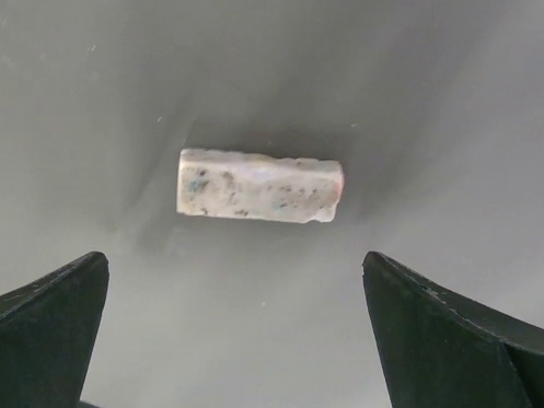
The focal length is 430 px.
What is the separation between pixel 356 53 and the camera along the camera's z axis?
0.13 m

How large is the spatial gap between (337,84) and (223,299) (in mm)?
100

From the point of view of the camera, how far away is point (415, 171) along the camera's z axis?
0.16m

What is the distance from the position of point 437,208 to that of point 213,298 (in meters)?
0.10

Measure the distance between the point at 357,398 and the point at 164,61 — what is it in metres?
0.20

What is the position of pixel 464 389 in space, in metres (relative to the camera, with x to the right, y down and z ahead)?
(0.038, 0.037, 0.086)

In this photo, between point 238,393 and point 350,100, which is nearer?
point 350,100

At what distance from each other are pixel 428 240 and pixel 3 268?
17.0cm

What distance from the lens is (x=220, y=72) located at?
0.13 metres

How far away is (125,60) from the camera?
0.409ft

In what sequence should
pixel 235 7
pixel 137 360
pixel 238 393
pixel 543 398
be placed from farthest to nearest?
pixel 238 393 > pixel 137 360 > pixel 235 7 > pixel 543 398

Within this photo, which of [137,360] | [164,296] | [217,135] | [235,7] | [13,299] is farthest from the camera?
[137,360]

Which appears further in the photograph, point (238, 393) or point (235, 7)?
point (238, 393)

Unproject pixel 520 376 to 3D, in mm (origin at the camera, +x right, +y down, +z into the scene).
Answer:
(39, 27, 70)

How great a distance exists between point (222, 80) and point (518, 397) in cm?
10.7

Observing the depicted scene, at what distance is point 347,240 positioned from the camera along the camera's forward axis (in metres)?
0.17

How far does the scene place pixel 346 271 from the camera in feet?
0.59

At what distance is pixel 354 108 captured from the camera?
141mm

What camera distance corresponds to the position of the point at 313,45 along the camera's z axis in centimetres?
12.8

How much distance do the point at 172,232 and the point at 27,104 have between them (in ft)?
0.21

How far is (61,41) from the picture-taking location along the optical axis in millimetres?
120

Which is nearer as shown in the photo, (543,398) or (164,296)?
(543,398)

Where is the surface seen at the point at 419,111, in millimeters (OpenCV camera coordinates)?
(48, -31, 144)
